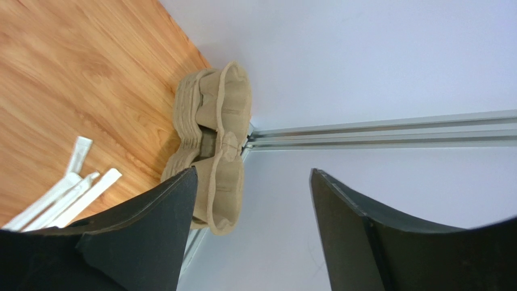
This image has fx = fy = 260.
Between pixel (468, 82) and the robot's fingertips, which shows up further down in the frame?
the robot's fingertips

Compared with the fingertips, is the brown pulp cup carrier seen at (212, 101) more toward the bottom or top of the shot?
top

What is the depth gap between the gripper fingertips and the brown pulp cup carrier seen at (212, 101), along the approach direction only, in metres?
0.179 m

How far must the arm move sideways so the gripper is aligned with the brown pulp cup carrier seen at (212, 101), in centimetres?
left 5.6 cm

